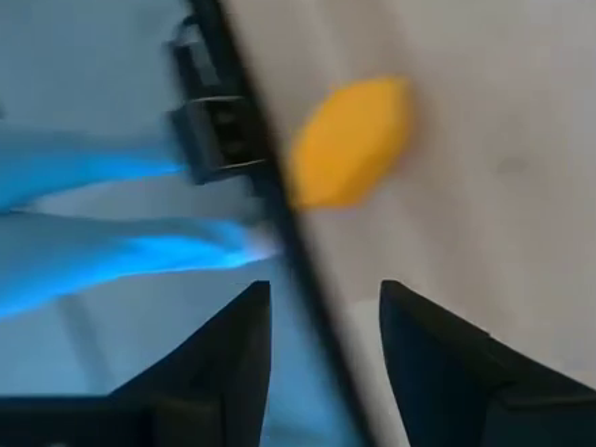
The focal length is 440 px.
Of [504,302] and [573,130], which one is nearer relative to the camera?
[573,130]

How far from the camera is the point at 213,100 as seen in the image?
0.25 meters

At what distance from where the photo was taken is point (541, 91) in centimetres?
20.5

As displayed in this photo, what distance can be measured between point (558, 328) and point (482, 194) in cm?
8.0

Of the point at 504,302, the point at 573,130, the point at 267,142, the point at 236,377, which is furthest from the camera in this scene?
the point at 267,142

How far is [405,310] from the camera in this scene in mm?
88

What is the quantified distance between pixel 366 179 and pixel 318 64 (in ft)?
0.27

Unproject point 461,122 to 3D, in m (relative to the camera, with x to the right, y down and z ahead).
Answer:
(0.084, -0.052, 0.225)

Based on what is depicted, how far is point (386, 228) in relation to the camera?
257 millimetres

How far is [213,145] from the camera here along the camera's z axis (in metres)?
0.24

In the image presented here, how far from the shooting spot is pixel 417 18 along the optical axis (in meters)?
0.22

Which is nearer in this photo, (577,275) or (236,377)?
(236,377)

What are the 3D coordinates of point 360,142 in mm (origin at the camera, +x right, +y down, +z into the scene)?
(30, -38, 208)

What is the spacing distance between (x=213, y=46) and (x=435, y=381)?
0.858ft

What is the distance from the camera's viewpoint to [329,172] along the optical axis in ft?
0.71

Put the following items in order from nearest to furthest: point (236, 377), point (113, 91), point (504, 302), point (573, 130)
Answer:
point (236, 377), point (573, 130), point (504, 302), point (113, 91)

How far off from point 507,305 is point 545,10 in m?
0.14

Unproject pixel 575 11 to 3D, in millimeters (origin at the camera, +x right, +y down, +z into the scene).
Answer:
(122, -93, 192)

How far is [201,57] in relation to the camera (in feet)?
0.89

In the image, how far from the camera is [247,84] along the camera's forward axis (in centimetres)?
27.9

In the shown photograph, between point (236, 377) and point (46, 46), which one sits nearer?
point (236, 377)

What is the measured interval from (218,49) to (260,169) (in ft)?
0.27

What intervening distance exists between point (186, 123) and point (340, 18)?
10.4 centimetres
